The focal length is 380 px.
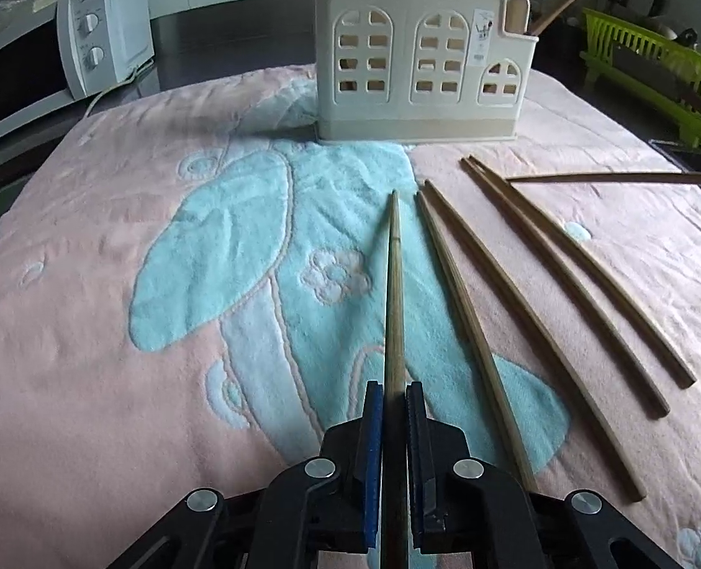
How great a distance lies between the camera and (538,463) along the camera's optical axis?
0.132 m

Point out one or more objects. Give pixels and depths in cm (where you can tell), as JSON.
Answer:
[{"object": "cream holder", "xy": [421, 76], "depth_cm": 27.4}, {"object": "white microwave", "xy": [52, 63]}, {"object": "pink towel", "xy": [83, 330], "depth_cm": 18.2}, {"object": "chopstick", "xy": [393, 280], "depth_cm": 18.3}]

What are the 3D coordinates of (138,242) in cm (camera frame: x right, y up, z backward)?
(-14.5, 2.9, -23.2)

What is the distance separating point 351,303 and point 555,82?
1.941ft

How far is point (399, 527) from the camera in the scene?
0.284ft

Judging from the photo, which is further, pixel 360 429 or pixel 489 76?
pixel 489 76

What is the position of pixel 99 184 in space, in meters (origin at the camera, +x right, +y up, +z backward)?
(-0.239, 0.094, -0.295)

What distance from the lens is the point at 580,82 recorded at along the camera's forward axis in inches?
24.81

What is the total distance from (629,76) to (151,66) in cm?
109.0

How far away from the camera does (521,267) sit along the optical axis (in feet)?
0.690

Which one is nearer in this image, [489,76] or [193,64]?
[489,76]

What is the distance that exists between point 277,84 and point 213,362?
419 mm

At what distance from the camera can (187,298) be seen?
197 millimetres

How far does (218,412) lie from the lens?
0.153 metres

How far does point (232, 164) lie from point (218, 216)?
2.95 inches

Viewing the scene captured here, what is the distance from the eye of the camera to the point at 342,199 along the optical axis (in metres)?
0.256

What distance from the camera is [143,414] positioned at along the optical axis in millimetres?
150

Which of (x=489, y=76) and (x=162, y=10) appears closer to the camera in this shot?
(x=489, y=76)
